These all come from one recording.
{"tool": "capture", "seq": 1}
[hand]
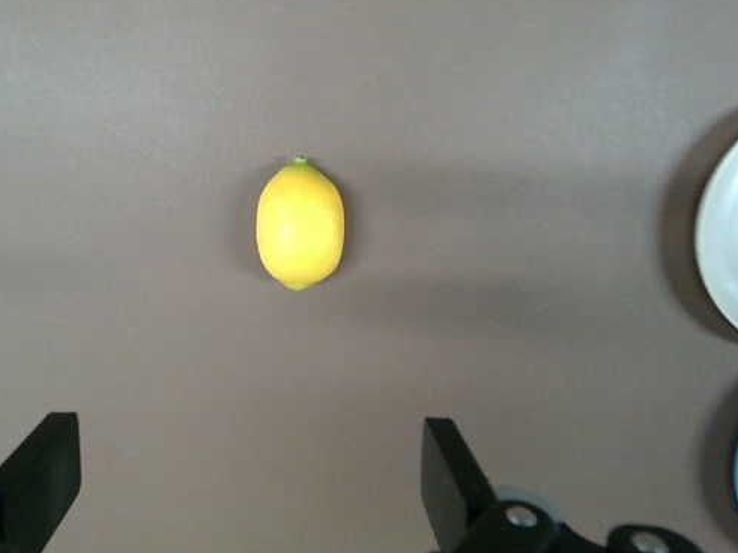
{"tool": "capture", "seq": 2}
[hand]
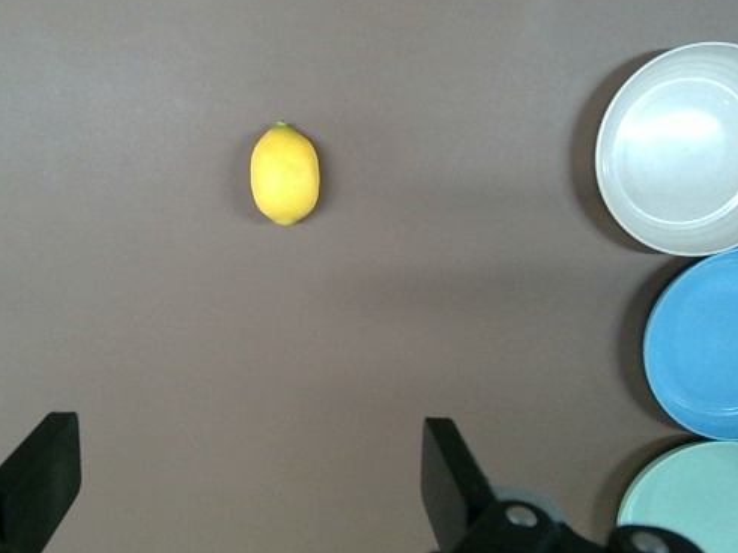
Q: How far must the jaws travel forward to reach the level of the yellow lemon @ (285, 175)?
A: 35.0 cm
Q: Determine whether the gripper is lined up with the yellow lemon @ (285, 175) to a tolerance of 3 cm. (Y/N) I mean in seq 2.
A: N
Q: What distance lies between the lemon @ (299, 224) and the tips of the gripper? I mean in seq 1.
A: 23.5 cm
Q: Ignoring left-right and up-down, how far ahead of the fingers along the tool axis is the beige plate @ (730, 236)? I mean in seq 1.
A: 27.2 cm
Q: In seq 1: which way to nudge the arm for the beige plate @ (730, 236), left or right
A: right
